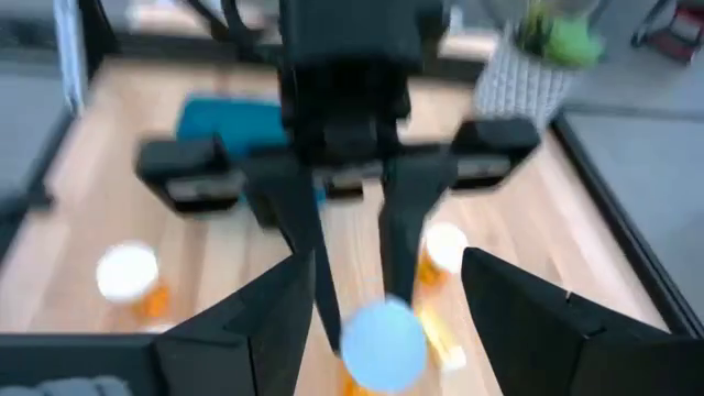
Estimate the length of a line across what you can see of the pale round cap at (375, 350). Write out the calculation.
Real span ≈ 2.6 cm
Endpoints: (345, 362), (424, 333)
Span in the image = √((424 − 345)² + (362 − 333)²) = 84 px
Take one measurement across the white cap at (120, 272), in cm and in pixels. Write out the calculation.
Real span ≈ 4.8 cm
Endpoints: (96, 272), (157, 272)
Span in the image = 157 − 96 = 61 px
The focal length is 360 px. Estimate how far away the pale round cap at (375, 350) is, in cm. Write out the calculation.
Distance from the camera = focal length × real span / span in the image = 360 × 2.6 / 84 = 11.1 cm
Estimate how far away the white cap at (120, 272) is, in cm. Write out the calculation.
Distance from the camera = focal length × real span / span in the image = 360 × 4.8 / 61 = 28.3 cm
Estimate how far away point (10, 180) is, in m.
0.396
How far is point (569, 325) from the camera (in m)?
0.061
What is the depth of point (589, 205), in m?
0.518
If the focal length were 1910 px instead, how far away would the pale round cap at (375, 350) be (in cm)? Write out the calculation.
Distance from the camera = focal length × real span / span in the image = 1910 × 2.6 / 84 = 59.1 cm
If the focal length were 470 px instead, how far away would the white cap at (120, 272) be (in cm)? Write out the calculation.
Distance from the camera = focal length × real span / span in the image = 470 × 4.8 / 61 = 37.0 cm
